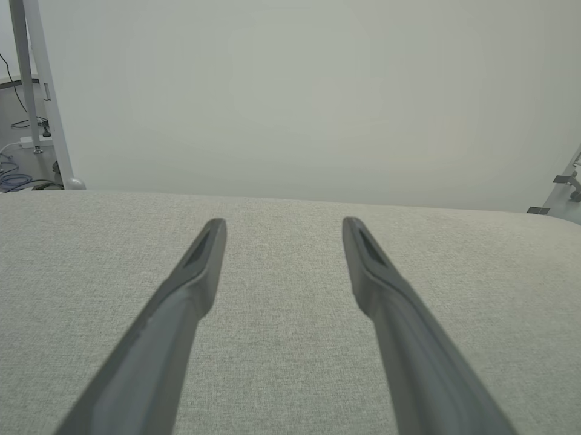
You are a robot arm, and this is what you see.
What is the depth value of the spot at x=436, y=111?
64 centimeters
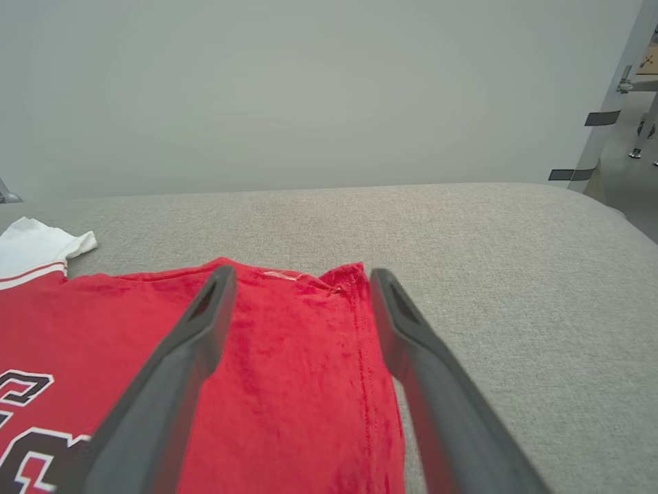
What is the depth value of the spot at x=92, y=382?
20 centimeters
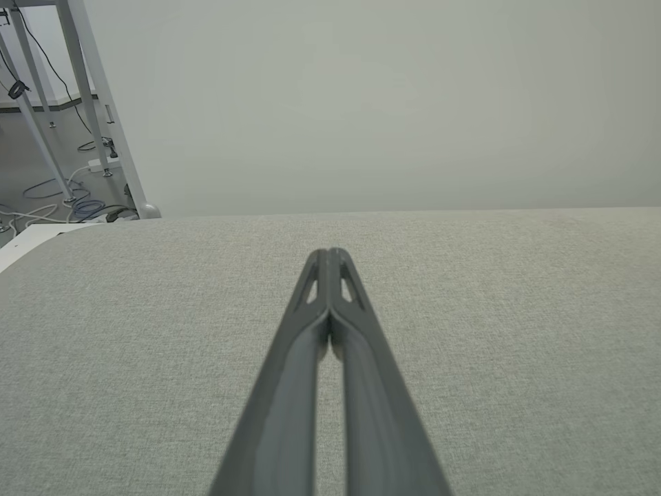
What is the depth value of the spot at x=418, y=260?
37 centimeters
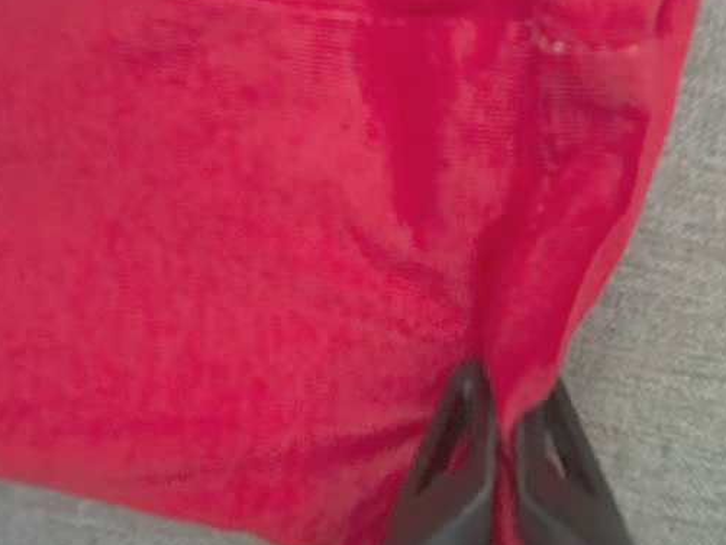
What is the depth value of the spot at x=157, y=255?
10 centimeters
